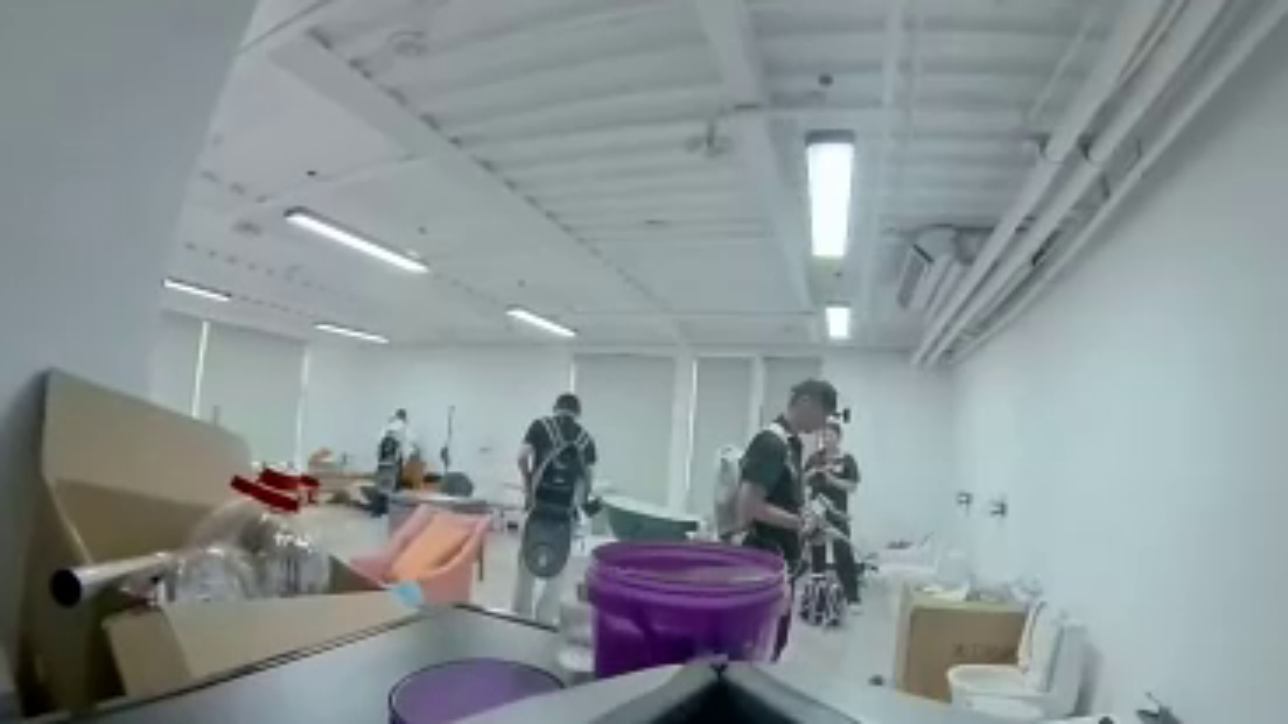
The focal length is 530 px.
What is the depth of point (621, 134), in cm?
231.6
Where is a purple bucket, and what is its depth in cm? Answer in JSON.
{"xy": [687, 603], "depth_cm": 34.0}
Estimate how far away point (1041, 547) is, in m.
2.816
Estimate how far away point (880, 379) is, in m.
4.759
